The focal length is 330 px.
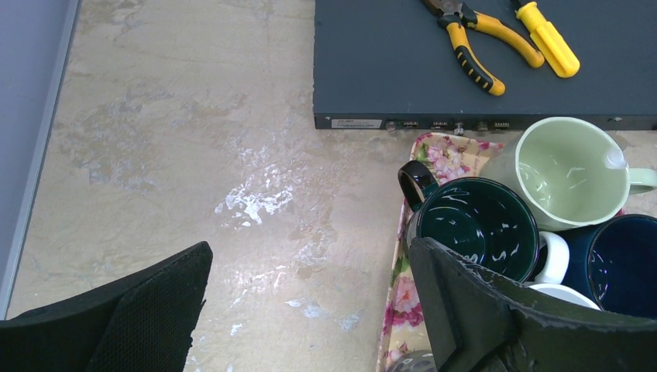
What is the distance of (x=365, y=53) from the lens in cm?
32.7

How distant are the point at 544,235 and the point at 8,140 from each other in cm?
51.9

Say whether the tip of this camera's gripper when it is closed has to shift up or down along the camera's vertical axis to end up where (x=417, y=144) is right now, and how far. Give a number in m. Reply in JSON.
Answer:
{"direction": "up", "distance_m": 0.071}

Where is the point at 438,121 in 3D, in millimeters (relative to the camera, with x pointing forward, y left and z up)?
(328, -103, 67)

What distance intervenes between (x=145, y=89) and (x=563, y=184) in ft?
1.427

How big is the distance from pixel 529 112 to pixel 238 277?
1.044ft

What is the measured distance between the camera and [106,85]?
367 mm

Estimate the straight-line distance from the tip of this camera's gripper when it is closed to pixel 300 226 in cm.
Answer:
18.6

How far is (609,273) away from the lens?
0.298 metres

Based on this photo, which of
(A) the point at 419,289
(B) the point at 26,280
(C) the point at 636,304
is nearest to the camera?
(A) the point at 419,289

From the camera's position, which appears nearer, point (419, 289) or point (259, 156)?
point (419, 289)

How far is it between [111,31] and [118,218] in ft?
0.734

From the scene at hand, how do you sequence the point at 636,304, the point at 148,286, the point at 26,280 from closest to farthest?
the point at 148,286
the point at 636,304
the point at 26,280

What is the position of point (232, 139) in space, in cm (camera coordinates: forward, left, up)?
(35.3, 10.7, 5.3)

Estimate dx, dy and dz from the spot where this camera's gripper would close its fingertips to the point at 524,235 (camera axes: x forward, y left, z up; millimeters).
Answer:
(100, -151, -9)

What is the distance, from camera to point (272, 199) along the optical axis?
1.108ft

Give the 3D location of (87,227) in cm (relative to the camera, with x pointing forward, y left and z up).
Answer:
(33.1, 24.6, -3.8)

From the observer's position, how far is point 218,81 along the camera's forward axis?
0.368 m

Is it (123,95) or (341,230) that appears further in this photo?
(123,95)

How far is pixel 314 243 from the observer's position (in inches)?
12.90

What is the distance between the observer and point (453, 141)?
0.339 meters

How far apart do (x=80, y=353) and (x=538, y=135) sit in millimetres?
312

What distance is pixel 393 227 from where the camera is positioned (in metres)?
0.331

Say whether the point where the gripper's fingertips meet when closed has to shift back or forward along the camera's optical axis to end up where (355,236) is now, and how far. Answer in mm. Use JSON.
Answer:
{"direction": "forward", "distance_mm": 181}

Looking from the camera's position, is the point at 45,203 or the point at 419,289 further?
the point at 45,203

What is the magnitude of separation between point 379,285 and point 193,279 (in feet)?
0.734

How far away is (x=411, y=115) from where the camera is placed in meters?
0.316
